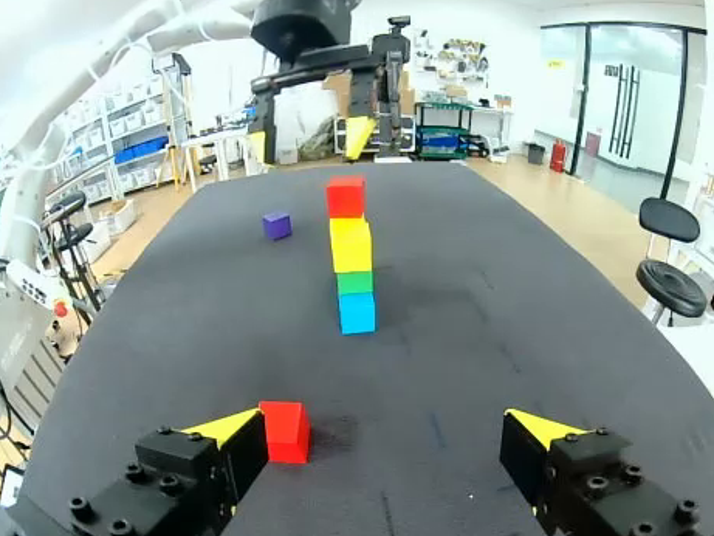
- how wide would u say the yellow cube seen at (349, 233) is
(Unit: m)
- ~0.030m
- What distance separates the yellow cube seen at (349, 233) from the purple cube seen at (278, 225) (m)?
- ~0.218m
